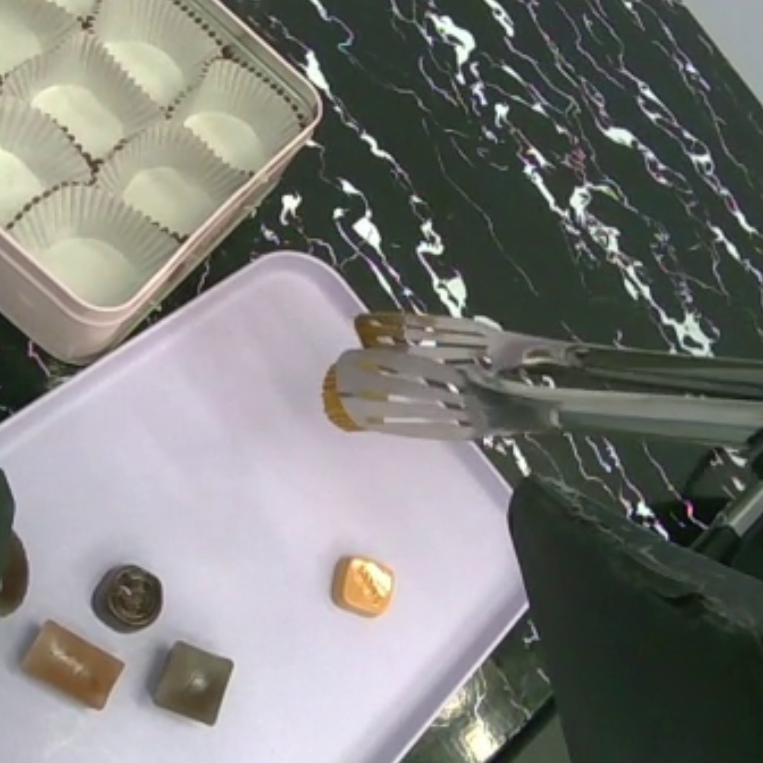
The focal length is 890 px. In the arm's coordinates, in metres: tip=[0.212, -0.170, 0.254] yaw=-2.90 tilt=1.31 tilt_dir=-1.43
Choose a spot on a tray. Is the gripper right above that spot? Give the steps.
Tray: at (189, 457)
Going straight down, the gripper lands at: (46, 654)
Error right in the picture ≈ 0.058 m
Error up in the picture ≈ 0.093 m
Picture right, in the arm's axes = (cos(yaw), sin(yaw)) = (cos(-2.90), sin(-2.90)) = (-0.971, -0.239)
Picture up, in the arm's axes = (-sin(yaw), cos(yaw)) = (0.239, -0.971)
Move = error right × picture right + error up × picture up = 0.058 × (-0.971, -0.239) + 0.093 × (0.239, -0.971) = (-0.034, -0.104) m
Goal = tip + move = (0.212, -0.170) + (-0.034, -0.104) = (0.178, -0.274) m
Length of the move = √((-0.034)² + (-0.104)²) = 0.109 m
Lined up (within 0.02 m)? 0.109 ≥ 0.02, so no
